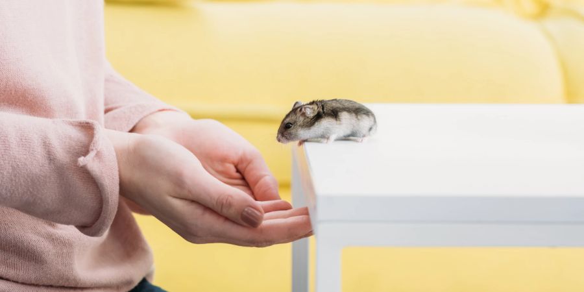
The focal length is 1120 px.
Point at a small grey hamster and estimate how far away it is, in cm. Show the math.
Position in the image: (326, 121)
Endpoints: (279, 125), (374, 119)
Apparent size = √((374 - 279)² + (125 - 119)²) = 95 px
True size ≈ 7.3 cm
Depth = focal length · true size / apparent size = 1120 · 7.3 / 95 = 86.1 cm
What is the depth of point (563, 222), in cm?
66.9
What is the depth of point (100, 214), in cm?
77.6
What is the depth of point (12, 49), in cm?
83.2
